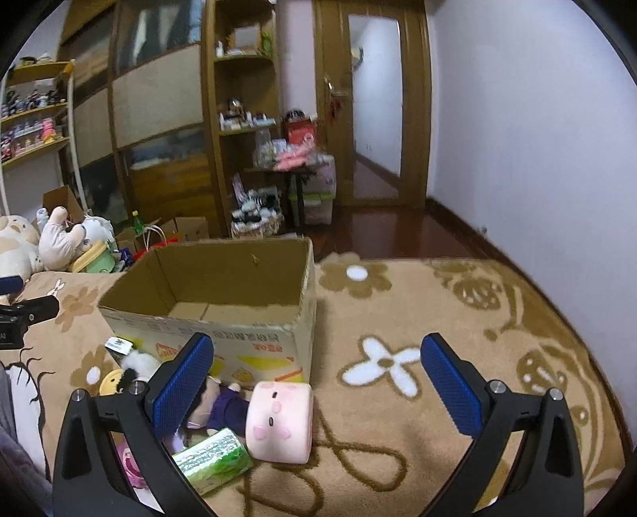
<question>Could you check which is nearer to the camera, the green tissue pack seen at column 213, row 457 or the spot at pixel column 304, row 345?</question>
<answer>The green tissue pack seen at column 213, row 457</answer>
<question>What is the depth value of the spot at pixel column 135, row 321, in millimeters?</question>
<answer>194mm</answer>
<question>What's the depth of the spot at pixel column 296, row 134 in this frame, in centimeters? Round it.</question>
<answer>150cm</answer>
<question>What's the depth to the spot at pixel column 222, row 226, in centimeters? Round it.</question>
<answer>136cm</answer>
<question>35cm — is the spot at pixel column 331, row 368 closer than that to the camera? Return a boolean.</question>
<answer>True</answer>
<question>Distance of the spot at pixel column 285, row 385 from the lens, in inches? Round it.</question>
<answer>8in</answer>
